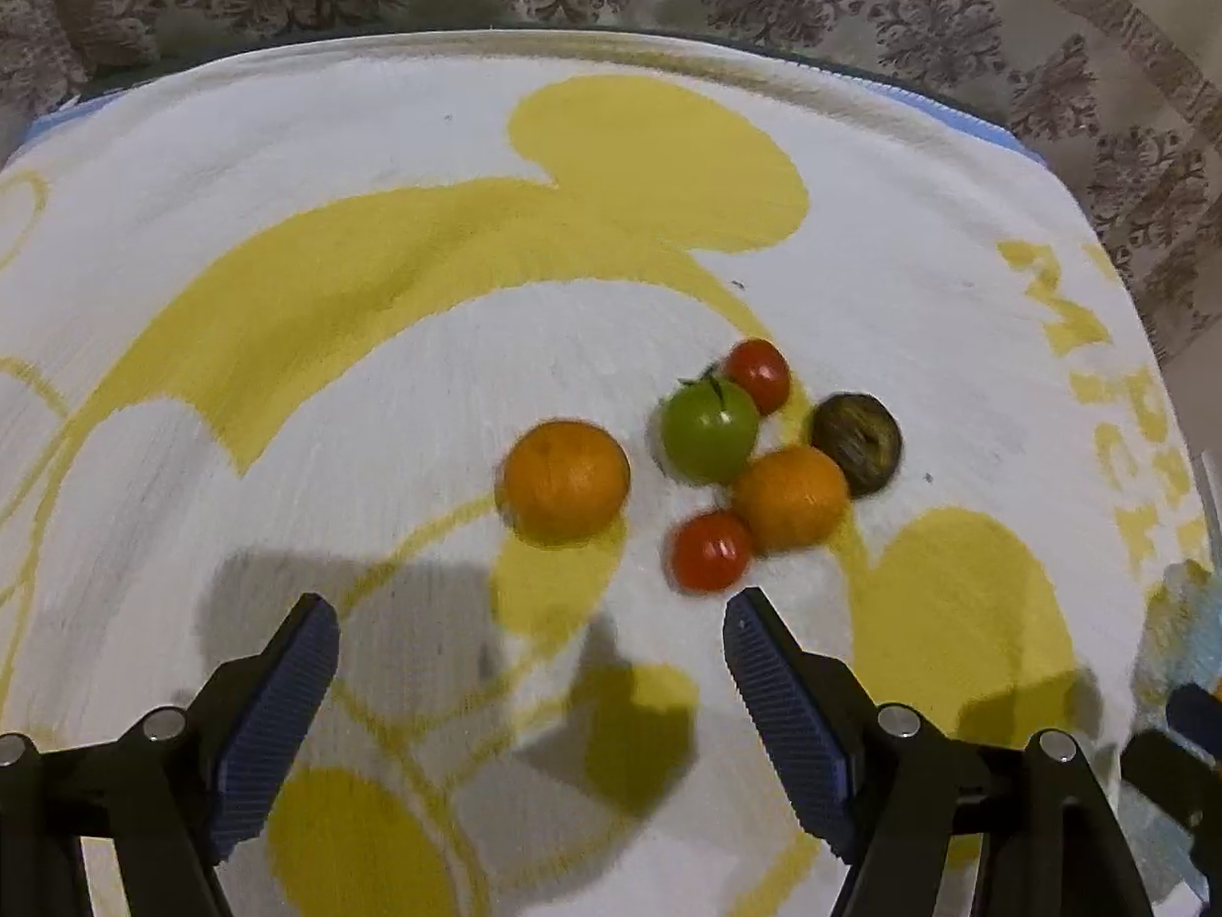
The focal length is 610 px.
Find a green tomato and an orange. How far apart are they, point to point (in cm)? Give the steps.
Green tomato: at (710, 420), depth ≈ 18.9 cm
Orange: at (567, 474), depth ≈ 17.7 cm
Gap across the image ≈ 5.0 cm
Depth gap = 18.9 - 17.7 = 1.2 cm
Distance = √(gap across the image² + depth gap²) = √(5.0² + 1.2²) = 5.1 cm
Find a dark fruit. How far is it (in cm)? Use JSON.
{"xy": [852, 429], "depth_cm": 19.9}
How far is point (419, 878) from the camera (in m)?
0.15
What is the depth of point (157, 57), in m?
0.32
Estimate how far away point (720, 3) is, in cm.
33.4
